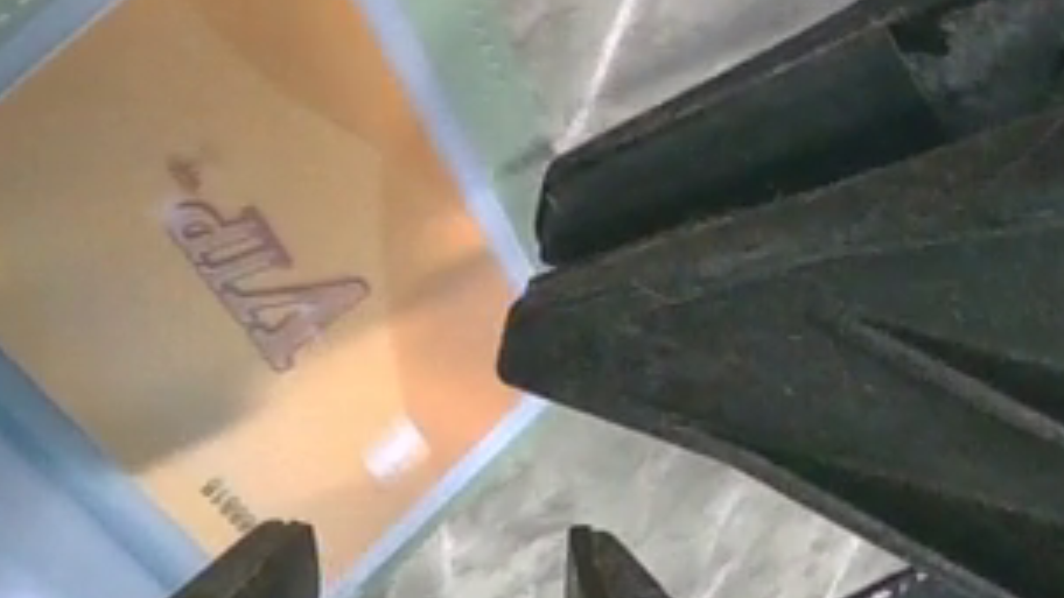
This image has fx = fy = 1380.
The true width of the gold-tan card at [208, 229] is six centimetres.
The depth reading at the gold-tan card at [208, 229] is sixteen centimetres.
